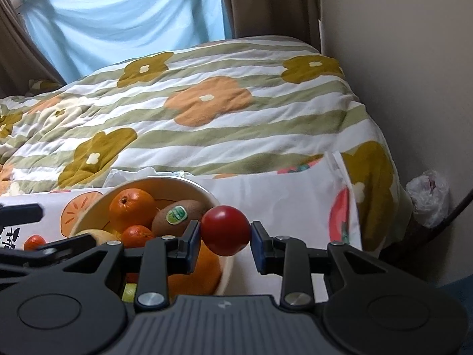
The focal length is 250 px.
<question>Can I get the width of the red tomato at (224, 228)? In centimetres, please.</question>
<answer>2.6 cm wide.</answer>
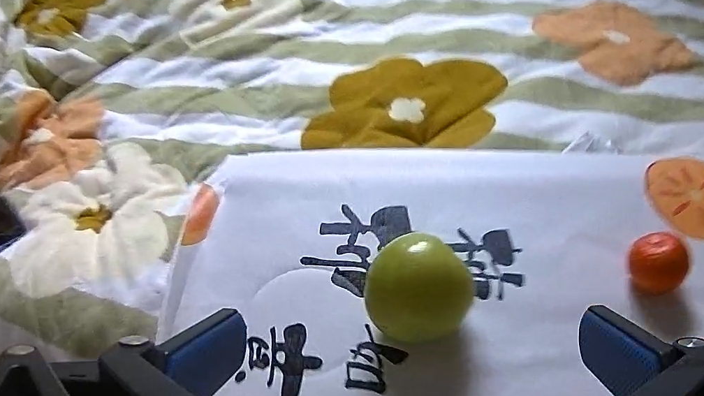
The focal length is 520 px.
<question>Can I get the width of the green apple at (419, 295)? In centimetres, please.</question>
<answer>5.5 cm wide.</answer>
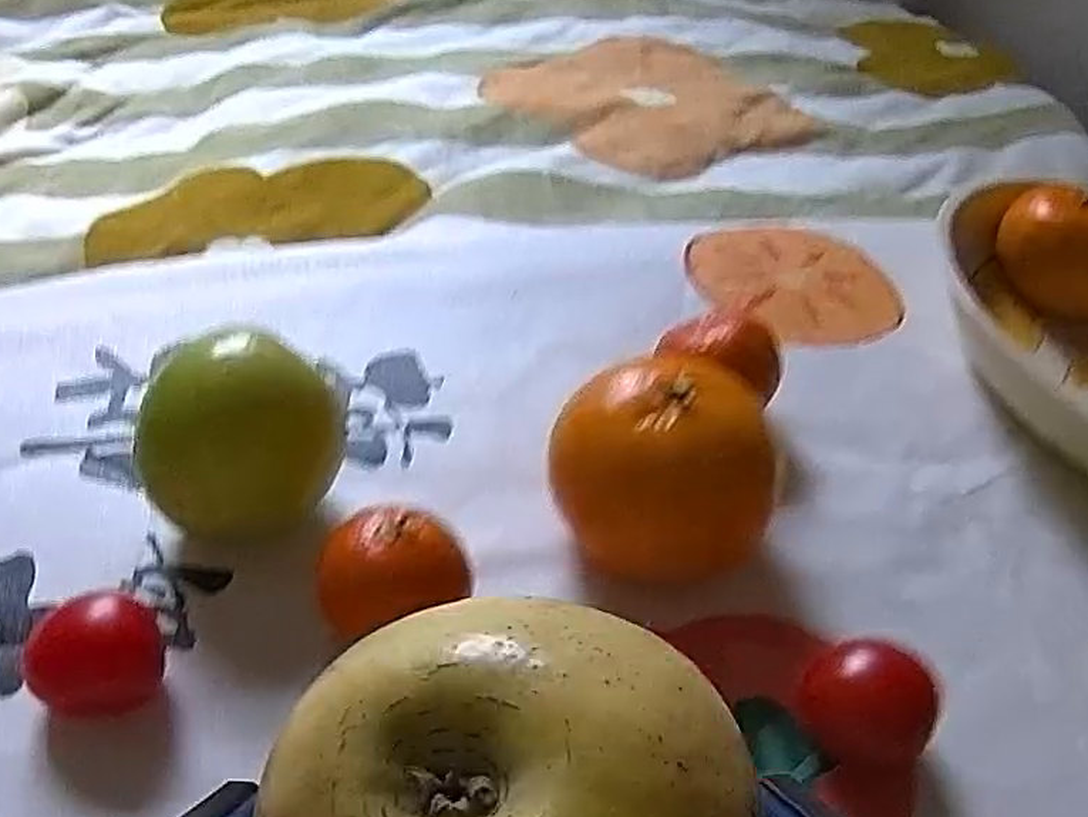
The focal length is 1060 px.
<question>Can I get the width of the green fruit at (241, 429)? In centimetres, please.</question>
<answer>5.3 cm wide.</answer>
